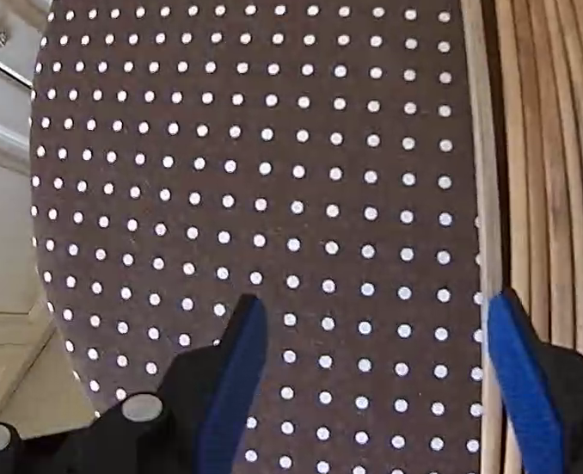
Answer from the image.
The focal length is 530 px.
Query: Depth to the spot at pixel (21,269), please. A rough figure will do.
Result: 70cm from the camera.
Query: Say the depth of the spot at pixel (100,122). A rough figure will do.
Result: 18cm, roughly.
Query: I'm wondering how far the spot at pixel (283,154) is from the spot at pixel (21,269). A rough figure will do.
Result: Close to 66cm.
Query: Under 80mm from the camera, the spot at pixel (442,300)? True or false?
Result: False
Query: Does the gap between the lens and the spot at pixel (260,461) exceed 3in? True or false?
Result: True
